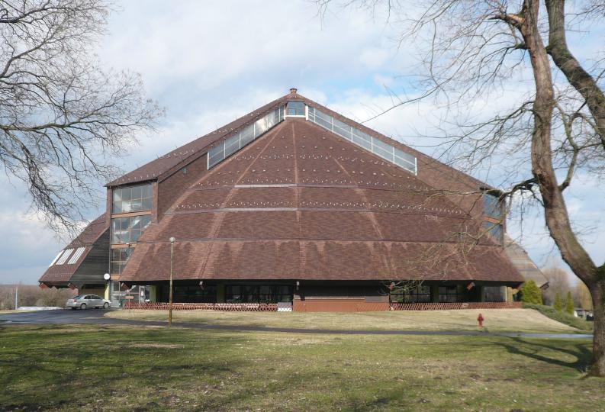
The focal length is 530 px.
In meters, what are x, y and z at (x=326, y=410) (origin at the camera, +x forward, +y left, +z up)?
(9.47, -0.44, -3.65)

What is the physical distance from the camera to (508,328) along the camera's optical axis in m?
34.2

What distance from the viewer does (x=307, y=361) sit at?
48.9 feet

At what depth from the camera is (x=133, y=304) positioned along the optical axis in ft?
154

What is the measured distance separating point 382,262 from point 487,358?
2752cm

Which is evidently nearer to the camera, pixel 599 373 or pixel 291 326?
pixel 599 373

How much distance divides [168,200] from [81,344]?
118ft

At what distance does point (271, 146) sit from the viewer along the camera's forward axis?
57.3 metres

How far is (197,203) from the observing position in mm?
50125

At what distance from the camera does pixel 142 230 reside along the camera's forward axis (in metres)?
52.9

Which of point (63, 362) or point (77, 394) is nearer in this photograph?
point (77, 394)

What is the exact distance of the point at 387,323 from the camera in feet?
111

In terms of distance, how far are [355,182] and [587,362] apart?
35.9 meters

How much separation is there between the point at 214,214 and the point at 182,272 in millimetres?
6811

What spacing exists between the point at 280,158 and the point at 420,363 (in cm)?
4091

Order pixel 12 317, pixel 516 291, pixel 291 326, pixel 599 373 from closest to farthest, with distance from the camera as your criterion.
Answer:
pixel 599 373
pixel 291 326
pixel 12 317
pixel 516 291

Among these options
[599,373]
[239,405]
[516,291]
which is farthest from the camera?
[516,291]

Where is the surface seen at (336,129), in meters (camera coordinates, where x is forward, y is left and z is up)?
(62.75, -3.98, 9.10)

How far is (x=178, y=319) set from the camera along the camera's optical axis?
118 ft

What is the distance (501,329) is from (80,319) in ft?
88.9

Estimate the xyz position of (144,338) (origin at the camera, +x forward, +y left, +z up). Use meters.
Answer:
(20.42, 6.10, -5.11)

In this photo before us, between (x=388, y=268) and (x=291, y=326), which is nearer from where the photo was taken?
(x=291, y=326)

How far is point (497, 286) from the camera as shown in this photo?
5244cm
